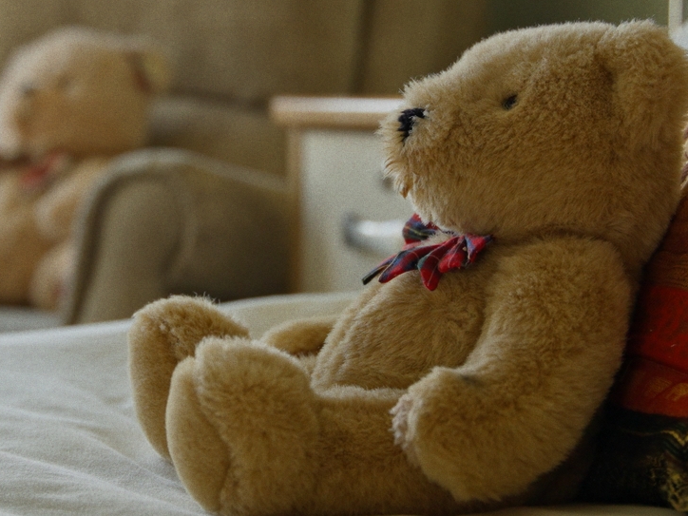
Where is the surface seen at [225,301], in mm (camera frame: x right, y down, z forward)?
(-151, 56, 1760)

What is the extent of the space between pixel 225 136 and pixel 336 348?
1.42 meters

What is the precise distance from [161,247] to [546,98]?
0.98m

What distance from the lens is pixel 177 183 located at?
1.70m

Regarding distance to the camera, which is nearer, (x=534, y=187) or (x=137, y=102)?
(x=534, y=187)

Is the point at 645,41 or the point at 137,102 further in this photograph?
the point at 137,102

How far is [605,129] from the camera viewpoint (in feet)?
2.44

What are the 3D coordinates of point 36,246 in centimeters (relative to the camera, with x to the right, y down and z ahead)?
(-46, -2, 203)

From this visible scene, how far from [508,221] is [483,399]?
12cm

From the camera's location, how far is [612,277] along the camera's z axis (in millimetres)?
739

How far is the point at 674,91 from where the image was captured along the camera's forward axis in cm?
73

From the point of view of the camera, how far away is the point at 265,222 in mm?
1810

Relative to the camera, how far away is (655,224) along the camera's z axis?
30.2 inches

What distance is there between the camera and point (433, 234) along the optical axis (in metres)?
0.83

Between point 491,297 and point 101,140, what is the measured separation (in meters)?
1.40

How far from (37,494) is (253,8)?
1562mm

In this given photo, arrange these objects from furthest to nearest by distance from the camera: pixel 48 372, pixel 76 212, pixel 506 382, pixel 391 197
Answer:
pixel 76 212 > pixel 391 197 > pixel 48 372 > pixel 506 382

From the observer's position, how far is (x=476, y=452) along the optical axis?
0.68 meters

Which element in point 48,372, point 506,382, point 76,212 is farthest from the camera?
point 76,212

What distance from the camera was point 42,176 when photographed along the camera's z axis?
6.74ft

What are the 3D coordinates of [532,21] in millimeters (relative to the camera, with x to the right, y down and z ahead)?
(319, -402, 2375)

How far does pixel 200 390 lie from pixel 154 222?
101cm

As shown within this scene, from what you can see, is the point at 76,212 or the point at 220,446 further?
the point at 76,212
